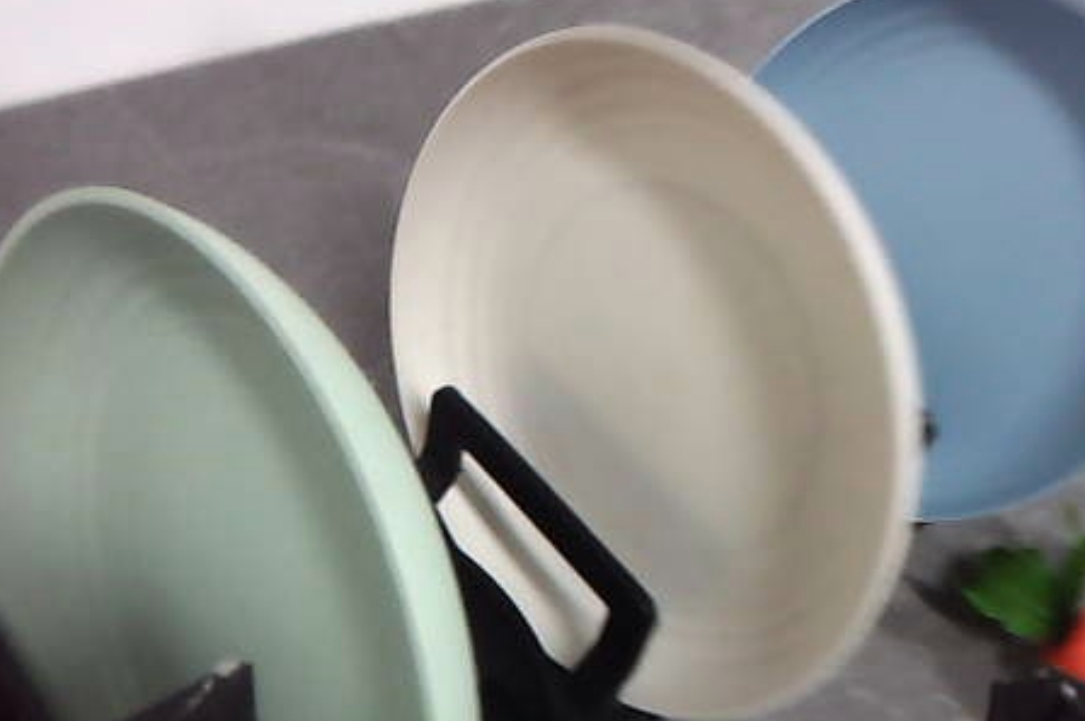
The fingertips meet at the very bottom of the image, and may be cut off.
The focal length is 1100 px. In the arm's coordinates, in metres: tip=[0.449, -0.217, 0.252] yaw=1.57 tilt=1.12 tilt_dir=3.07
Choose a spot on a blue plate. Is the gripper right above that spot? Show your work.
Blue plate: at (1013, 143)
Spot straight below the gripper: below the image
Gap right in the image ≈ 0.155 m
Gap up in the image ≈ 0.298 m
Image right, in the arm's axes = (cos(yaw), sin(yaw)) = (cos(1.57), sin(1.57)) = (0.001, 1.000)
Image up, in the arm's axes = (-sin(yaw), cos(yaw)) = (-1.000, 0.001)
Move = gap right · image right + gap up · image up = 0.155 · (0.001, 1.000) + 0.298 · (-1.000, 0.001) = (-0.298, 0.155) m
New position = tip + move = (0.449, -0.217) + (-0.298, 0.155) = (0.151, -0.062) m
Length of the move = √((-0.298)² + 0.155²) = 0.336 m
Lined up (within 0.02 m)? 0.336 ≥ 0.02, so no
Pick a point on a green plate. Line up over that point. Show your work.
Green plate: at (194, 494)
Spot straight below the gripper: below the image
Gap right in the image ≈ -0.094 m
Gap up in the image ≈ 0.115 m
Image right, in the arm's axes = (cos(yaw), sin(yaw)) = (cos(1.57), sin(1.57)) = (0.001, 1.000)
Image up, in the arm's axes = (-sin(yaw), cos(yaw)) = (-1.000, 0.001)
Move = gap right · image right + gap up · image up = -0.094 · (0.001, 1.000) + 0.115 · (-1.000, 0.001) = (-0.115, -0.094) m
New position = tip + move = (0.449, -0.217) + (-0.115, -0.094) = (0.334, -0.311) m
Length of the move = √((-0.115)² + (-0.094)²) = 0.149 m
Already lined up (within 0.02 m)? 0.149 ≥ 0.02, so no
